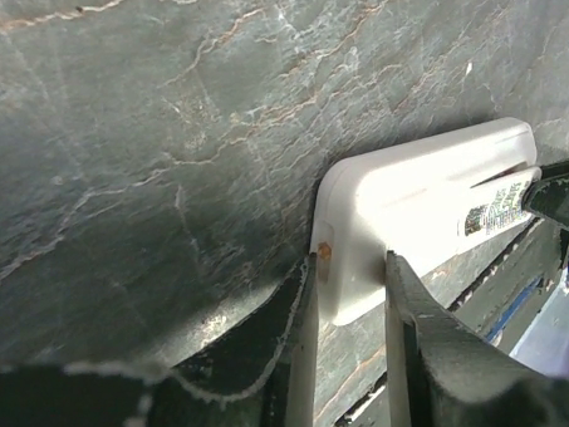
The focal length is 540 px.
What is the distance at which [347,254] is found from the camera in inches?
5.63

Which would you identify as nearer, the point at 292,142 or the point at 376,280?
the point at 292,142

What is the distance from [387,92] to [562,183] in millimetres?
88

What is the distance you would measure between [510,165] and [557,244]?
10.08 inches

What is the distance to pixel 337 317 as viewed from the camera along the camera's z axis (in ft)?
0.50

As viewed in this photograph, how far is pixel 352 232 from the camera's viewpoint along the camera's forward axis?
5.57 inches

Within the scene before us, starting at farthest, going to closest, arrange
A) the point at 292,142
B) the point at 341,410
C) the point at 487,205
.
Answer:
the point at 341,410
the point at 487,205
the point at 292,142

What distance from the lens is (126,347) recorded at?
0.384 ft

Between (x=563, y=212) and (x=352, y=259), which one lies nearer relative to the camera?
(x=352, y=259)

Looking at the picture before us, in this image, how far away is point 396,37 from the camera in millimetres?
150

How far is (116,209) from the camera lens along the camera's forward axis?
4.08 inches

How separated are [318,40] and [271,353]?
75 mm

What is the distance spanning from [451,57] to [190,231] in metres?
0.11

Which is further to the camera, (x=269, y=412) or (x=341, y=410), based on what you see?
(x=341, y=410)

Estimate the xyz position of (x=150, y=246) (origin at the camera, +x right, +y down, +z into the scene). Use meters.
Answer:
(-0.026, 0.007, 0.113)

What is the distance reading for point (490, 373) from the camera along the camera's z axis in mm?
70

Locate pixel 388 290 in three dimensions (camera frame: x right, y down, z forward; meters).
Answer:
(0.027, 0.020, 0.136)

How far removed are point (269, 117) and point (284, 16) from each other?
0.02m

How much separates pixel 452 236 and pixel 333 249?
0.05m

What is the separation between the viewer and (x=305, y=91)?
130 mm

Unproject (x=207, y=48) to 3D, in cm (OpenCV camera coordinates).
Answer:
(-1.4, -3.2, 10.5)

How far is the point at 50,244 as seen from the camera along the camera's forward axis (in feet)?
0.32

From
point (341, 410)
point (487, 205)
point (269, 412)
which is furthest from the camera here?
point (341, 410)
